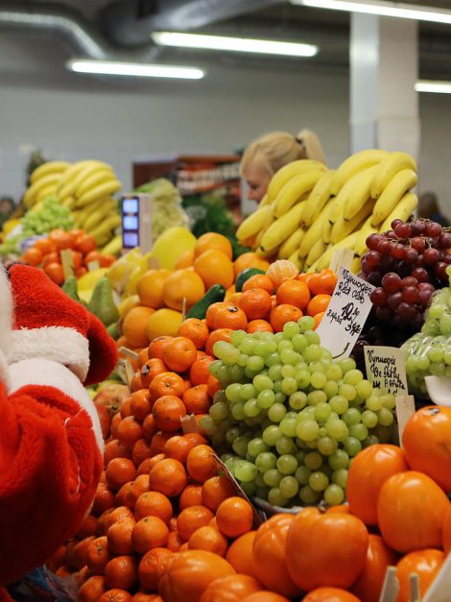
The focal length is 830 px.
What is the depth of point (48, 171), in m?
7.14
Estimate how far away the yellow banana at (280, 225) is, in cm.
316.6
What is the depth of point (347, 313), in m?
1.99
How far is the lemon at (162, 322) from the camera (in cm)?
289.3
